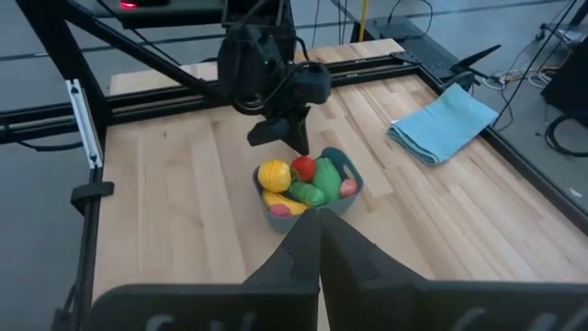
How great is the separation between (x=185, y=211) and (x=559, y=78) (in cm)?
266.8

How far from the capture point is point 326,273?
0.084 meters

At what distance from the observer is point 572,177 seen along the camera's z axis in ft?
5.527

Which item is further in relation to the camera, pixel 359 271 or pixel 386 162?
pixel 386 162

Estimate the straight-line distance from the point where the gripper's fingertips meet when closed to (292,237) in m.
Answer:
0.030

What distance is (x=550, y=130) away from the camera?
1.894 meters

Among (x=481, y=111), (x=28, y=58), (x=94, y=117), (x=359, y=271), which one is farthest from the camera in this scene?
(x=28, y=58)

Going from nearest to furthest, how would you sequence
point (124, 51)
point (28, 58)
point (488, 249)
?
point (488, 249), point (124, 51), point (28, 58)

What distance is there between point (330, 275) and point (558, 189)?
0.623m

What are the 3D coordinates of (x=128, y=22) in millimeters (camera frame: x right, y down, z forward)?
(-443, -395, 802)

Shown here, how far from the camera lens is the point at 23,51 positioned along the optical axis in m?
2.255

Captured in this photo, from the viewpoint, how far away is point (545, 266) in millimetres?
436

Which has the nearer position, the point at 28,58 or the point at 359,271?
the point at 359,271

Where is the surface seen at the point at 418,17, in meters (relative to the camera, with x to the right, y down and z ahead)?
(1.345, -1.592, 3.121)

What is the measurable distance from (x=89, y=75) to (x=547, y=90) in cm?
277.4

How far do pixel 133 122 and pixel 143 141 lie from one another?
0.205 feet

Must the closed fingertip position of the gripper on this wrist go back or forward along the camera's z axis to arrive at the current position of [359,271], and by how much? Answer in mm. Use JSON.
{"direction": "back", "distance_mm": 47}

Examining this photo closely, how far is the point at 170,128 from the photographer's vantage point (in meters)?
0.593

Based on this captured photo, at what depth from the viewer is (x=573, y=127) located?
196.0cm

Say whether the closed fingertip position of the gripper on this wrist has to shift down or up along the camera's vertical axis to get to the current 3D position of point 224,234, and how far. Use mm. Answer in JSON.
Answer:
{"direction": "down", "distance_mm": 82}

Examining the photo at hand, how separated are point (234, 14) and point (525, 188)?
0.567 metres

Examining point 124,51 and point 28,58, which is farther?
point 28,58

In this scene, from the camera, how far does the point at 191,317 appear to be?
0.116 ft

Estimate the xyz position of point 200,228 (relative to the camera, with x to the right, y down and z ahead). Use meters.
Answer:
(-0.138, 0.092, 0.452)

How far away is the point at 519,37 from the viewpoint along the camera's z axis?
2.886 metres

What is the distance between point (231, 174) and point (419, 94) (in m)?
0.483

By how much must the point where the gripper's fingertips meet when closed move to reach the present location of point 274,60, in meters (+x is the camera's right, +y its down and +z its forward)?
(-0.033, -0.159, 0.278)
